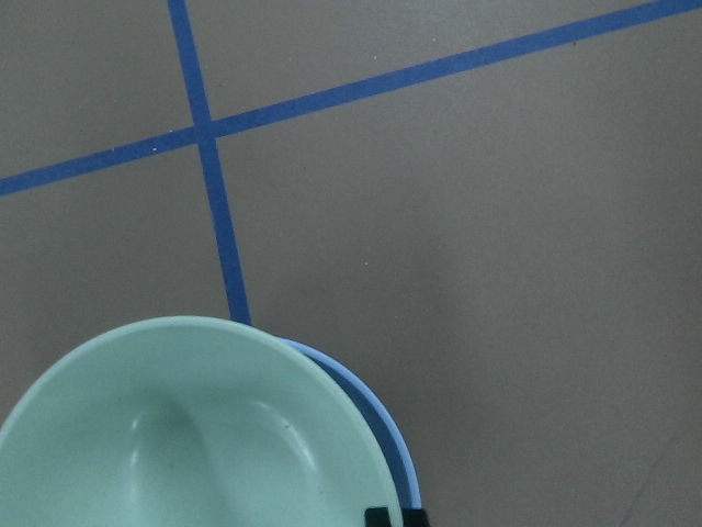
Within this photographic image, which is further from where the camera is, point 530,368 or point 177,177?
point 177,177

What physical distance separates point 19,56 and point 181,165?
0.394 ft

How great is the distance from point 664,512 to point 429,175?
19.0 cm

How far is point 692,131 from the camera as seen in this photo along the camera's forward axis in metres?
0.248

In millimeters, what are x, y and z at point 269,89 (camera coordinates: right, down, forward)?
(-44, -92, 271)

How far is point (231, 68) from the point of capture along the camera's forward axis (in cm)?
27.5

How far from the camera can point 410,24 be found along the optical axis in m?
0.269

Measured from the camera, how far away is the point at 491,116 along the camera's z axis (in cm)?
25.8

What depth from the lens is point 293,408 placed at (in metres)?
0.195

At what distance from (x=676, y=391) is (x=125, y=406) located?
24.1 cm

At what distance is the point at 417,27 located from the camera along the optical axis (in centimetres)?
26.8

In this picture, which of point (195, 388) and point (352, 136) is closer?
point (195, 388)

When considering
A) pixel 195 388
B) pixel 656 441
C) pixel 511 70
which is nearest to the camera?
pixel 195 388

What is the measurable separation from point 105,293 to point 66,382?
0.096 meters

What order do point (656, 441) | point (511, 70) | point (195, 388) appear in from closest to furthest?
point (195, 388), point (656, 441), point (511, 70)

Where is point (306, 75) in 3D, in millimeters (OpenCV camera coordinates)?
(-24, -100, 270)

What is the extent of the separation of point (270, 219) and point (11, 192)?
0.146 meters

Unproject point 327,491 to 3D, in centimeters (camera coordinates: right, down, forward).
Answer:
(-0.9, 8.8, 19.3)

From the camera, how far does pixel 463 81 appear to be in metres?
0.262

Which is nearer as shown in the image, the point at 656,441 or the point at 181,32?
the point at 656,441

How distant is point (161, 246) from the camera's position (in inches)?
10.46

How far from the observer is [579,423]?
9.31 inches

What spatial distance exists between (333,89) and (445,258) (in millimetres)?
107
